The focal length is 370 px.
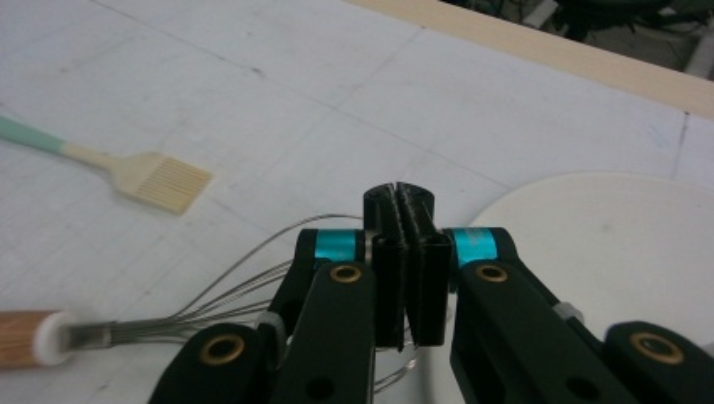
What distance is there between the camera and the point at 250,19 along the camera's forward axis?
32.4 centimetres

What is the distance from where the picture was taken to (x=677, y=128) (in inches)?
9.26

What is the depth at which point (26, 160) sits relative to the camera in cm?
22.3

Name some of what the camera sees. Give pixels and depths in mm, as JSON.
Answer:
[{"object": "pastry brush", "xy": [164, 180], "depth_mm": 205}]

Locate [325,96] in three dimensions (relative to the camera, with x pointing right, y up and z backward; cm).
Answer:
(-2.2, 7.3, -25.8)

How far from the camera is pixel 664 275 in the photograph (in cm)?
16.2

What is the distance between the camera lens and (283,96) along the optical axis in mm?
258

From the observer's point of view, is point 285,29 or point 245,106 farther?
point 285,29

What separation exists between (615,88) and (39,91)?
1.369 feet

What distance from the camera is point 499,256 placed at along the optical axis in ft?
0.262

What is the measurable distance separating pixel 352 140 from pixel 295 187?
0.050 m

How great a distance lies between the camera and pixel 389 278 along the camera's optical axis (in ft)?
0.255

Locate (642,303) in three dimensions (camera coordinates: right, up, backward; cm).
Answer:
(12.1, -4.4, -15.4)

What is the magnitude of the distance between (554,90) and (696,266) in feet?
0.480

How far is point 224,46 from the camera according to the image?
0.298 metres

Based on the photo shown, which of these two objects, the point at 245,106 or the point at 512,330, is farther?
the point at 245,106

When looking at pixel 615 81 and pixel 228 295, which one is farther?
pixel 615 81

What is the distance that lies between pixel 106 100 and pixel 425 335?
28.1 cm
